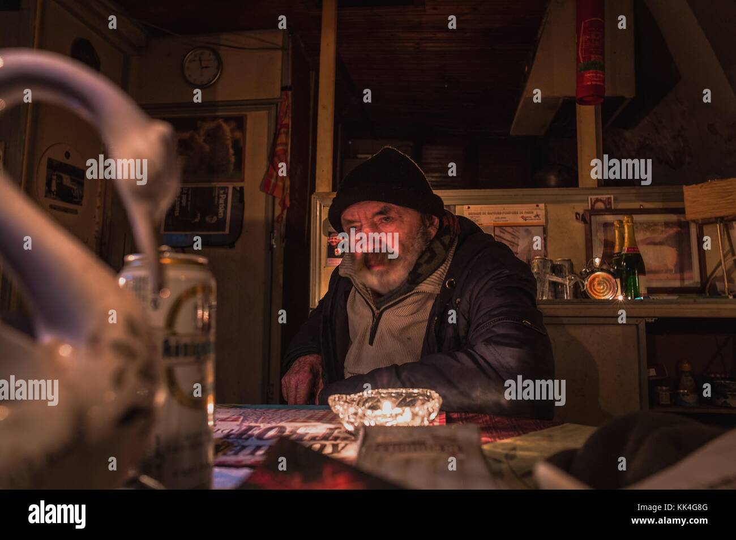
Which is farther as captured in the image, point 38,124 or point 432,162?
point 432,162

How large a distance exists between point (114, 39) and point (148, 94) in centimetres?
40

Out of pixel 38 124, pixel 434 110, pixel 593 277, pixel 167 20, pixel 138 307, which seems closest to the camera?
pixel 138 307

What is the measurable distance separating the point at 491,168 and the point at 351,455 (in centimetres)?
487

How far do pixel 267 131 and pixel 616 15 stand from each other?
2381 millimetres

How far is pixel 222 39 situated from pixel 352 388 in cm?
321

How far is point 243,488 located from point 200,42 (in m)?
3.65

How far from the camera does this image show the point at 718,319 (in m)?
2.07

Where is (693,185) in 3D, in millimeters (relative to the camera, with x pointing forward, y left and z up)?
(2121, -1545, 401)

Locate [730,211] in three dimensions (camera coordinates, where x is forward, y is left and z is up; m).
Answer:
(1.98, -1.60, 0.26)

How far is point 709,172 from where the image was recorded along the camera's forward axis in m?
2.67

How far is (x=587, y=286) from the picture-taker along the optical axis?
2086 millimetres

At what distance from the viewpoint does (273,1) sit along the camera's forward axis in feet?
9.52

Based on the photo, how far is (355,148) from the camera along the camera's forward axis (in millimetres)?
4297

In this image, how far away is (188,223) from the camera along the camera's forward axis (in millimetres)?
3219

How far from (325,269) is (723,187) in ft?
6.21

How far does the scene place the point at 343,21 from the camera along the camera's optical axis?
119 inches

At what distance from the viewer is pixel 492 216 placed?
2324mm

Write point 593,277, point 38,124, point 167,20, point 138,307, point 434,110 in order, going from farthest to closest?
point 434,110
point 167,20
point 38,124
point 593,277
point 138,307

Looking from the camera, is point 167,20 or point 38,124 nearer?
point 38,124

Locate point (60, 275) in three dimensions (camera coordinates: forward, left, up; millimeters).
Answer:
(284, 195, -4)

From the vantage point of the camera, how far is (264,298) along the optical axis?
125 inches

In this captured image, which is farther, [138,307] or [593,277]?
[593,277]
